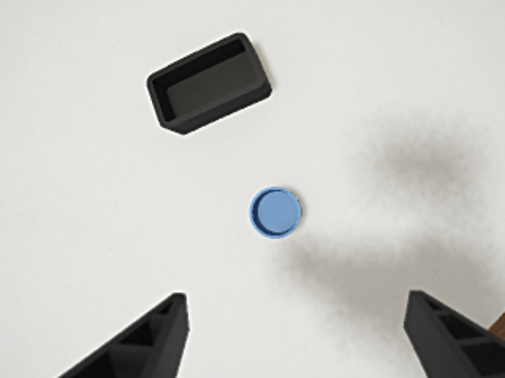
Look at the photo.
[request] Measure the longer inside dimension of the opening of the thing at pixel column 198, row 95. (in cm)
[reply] 6.8
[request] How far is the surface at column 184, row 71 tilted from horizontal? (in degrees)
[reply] 86
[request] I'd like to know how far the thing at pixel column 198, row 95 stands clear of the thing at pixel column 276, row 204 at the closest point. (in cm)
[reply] 6.0
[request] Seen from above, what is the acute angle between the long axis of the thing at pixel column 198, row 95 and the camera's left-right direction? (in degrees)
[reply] 22
